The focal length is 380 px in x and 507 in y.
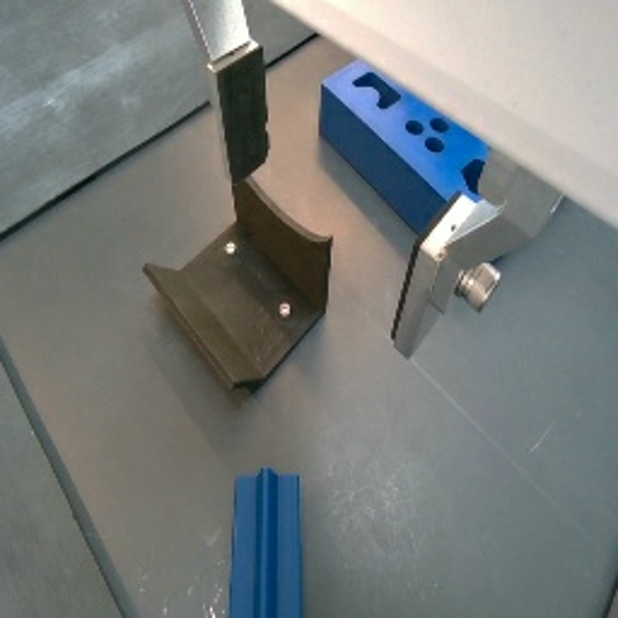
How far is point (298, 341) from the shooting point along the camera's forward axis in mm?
327

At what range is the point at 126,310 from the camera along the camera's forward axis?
345 mm

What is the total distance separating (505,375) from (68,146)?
18.36 inches

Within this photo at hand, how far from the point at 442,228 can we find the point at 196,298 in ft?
0.88

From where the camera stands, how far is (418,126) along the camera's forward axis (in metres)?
0.39

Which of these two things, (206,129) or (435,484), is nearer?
(435,484)

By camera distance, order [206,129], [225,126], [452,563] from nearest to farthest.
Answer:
[225,126]
[452,563]
[206,129]

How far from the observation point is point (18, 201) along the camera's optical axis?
38.1 centimetres

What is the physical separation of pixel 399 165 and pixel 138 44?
0.32 metres

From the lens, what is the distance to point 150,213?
39.8cm

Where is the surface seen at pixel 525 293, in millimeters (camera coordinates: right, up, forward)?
(213, 11, 358)

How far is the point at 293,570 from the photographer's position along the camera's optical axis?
23.0 centimetres

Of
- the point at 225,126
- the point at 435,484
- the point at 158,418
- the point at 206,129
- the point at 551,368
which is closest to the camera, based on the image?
the point at 225,126

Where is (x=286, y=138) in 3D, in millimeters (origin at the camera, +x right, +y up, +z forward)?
(-19, 154, 454)

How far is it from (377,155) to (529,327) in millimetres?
191

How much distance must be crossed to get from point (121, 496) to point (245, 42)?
0.25 metres

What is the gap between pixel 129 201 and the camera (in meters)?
0.41

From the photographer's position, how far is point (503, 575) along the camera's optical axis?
0.25 metres

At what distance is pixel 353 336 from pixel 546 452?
6.50 inches

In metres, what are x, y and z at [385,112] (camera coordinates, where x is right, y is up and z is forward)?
(0.087, 0.156, 0.396)

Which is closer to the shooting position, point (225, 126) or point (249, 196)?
point (225, 126)

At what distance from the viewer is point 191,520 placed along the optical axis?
10.56 inches

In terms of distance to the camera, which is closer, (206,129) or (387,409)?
(387,409)
